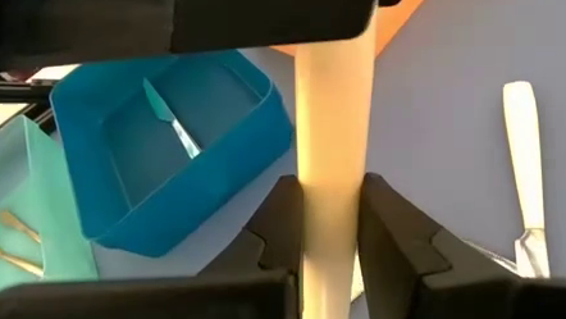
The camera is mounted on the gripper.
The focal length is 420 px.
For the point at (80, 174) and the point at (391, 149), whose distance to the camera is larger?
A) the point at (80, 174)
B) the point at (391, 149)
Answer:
A) the point at (80, 174)
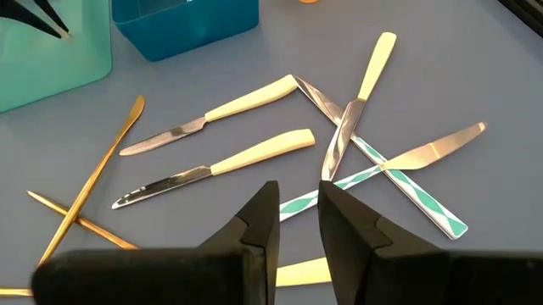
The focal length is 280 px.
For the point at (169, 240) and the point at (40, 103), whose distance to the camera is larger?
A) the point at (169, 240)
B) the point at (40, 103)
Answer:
B) the point at (40, 103)
